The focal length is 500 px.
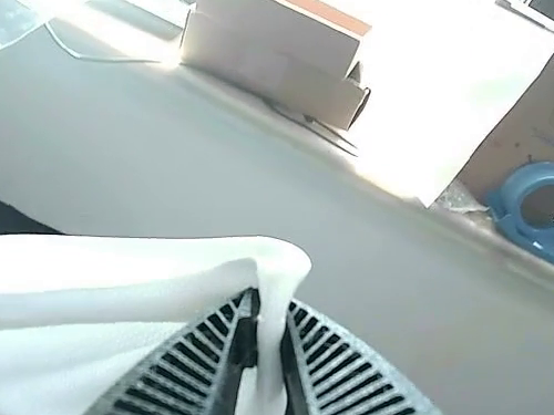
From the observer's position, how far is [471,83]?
0.539m

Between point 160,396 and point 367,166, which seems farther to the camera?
point 367,166

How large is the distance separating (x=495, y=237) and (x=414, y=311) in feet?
0.417

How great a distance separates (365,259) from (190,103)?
0.263m

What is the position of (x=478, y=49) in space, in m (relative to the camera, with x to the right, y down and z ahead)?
(0.223, -0.176, 0.561)

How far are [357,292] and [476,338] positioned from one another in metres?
0.151

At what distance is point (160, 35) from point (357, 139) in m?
0.268

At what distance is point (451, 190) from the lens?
23.40 inches

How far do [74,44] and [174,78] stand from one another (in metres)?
0.112

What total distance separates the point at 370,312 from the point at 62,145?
416 millimetres

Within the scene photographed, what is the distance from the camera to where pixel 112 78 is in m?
0.553

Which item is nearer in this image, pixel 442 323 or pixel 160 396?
pixel 160 396

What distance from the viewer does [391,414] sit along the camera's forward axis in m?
0.088

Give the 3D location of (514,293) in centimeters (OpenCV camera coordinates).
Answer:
(26.7, 9.7, 56.0)

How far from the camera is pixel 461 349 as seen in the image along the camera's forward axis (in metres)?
0.602

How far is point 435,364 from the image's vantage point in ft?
2.027

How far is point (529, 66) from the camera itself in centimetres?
47.1

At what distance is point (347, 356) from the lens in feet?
0.342

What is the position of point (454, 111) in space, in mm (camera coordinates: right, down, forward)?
(191, -103, 540)

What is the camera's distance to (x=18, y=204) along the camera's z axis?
2.102ft
